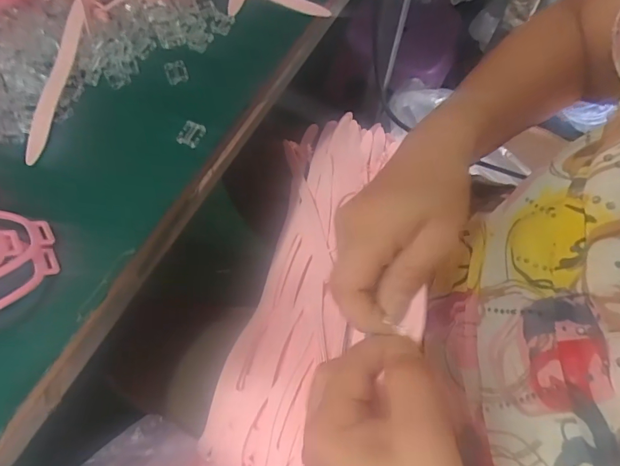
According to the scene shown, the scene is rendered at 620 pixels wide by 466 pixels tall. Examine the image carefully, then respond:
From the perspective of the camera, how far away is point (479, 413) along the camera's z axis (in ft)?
0.795

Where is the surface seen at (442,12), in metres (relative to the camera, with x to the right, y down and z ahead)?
(0.274, -0.454, 0.855)

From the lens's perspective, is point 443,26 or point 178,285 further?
point 443,26

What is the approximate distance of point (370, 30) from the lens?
0.884 meters

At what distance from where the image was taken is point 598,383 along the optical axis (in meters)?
0.178

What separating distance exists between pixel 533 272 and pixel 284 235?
10.91 inches

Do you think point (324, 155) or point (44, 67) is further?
point (324, 155)

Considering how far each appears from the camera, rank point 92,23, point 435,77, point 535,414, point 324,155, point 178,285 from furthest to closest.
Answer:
1. point 435,77
2. point 178,285
3. point 324,155
4. point 92,23
5. point 535,414

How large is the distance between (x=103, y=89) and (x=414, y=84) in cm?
72.8

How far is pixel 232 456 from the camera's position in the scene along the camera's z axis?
0.356m

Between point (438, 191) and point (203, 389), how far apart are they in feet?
1.021

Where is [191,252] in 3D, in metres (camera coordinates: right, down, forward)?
(-0.164, 0.027, 0.572)

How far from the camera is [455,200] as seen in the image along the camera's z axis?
21.1cm

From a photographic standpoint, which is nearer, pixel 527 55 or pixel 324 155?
pixel 527 55

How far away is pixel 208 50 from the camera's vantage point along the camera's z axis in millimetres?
345

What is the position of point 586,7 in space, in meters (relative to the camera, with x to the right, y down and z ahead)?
(0.189, -0.154, 0.283)

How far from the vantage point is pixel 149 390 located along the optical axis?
1.293 ft

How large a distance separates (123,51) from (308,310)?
27.8cm

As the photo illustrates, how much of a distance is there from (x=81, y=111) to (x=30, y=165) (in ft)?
0.185

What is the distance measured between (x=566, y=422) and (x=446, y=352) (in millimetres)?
95

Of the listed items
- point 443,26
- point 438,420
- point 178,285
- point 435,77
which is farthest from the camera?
point 435,77

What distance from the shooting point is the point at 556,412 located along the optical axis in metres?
0.194

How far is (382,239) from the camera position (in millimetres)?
211
